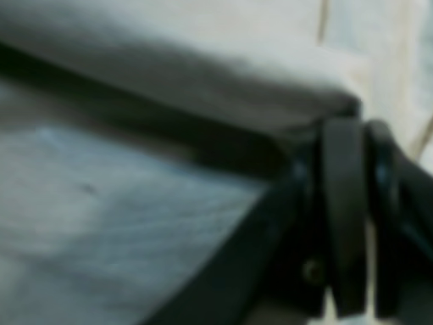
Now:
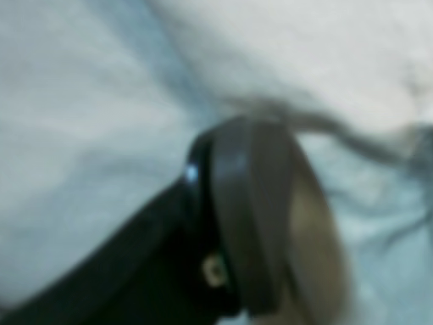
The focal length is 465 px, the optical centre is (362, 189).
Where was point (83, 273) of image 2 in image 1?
on the gripper
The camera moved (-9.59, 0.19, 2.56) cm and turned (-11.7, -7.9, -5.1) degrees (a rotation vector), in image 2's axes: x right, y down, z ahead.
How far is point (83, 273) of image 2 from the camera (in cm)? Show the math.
Same point in image 1: it moves with the camera, so can't triangulate
Estimated depth ≈ 6.9 cm
